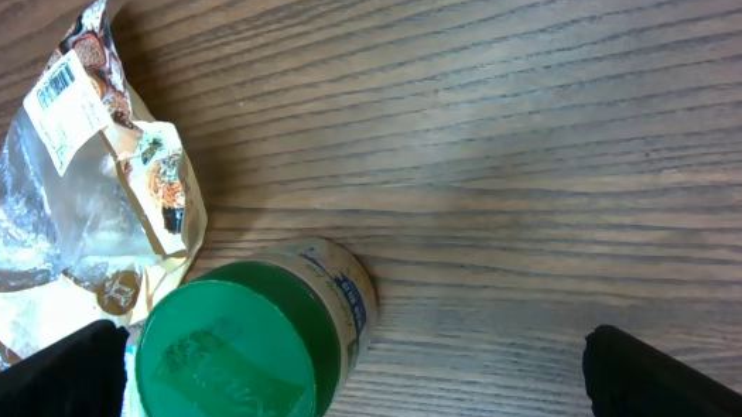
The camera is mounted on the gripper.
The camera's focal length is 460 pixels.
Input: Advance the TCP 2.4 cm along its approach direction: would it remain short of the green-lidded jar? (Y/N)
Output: Y
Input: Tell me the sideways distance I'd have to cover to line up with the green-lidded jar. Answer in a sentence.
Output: The left-right offset of the green-lidded jar with respect to the end effector is 3.5 cm to the left.
